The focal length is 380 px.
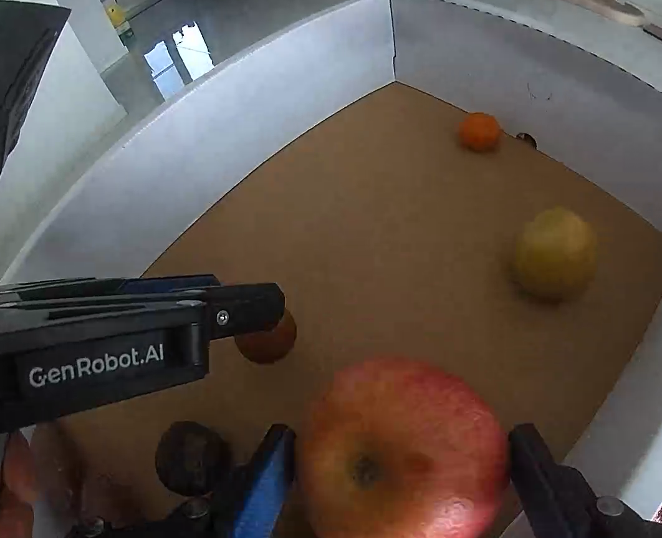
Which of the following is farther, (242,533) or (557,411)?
(557,411)

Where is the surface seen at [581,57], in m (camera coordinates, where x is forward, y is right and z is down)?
(0.181, 0.149, -0.146)

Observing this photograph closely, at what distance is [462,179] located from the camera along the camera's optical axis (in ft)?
0.814

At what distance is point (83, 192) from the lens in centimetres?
19.9

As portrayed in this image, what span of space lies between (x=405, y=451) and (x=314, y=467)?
0.028 metres

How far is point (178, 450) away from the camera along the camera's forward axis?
16.8cm

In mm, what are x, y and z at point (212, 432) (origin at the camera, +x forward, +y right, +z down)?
(182, -65, 82)

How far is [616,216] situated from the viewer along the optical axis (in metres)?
0.208

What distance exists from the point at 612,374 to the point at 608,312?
0.125 feet

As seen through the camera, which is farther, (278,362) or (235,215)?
(235,215)

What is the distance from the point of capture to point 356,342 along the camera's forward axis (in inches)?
8.09

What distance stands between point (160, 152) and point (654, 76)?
0.310 metres

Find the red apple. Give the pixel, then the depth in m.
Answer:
(401,464), 0.089 m

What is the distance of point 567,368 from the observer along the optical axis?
0.169 metres

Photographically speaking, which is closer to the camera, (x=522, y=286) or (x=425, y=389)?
(x=425, y=389)

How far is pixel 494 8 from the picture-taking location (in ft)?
0.689

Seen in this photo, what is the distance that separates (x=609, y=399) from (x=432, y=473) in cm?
13.4

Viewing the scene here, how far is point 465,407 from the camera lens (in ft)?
0.319
